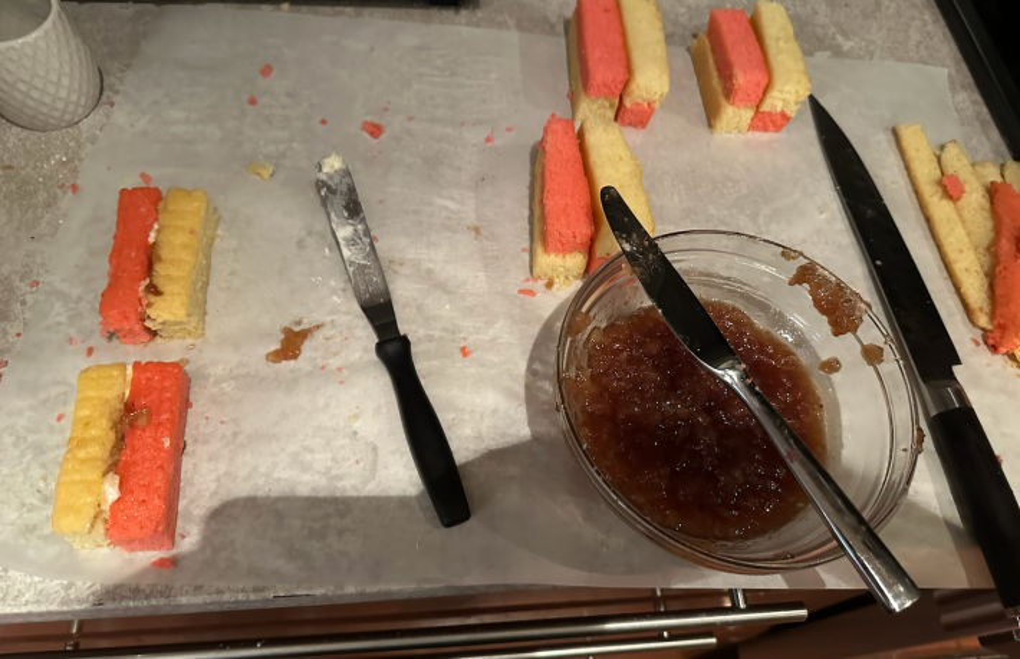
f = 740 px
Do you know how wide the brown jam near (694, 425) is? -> 13.7 cm
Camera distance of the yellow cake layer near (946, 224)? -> 47.5 cm
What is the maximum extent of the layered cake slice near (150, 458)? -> 9.0 cm
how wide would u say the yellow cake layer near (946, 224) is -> 1.9 cm
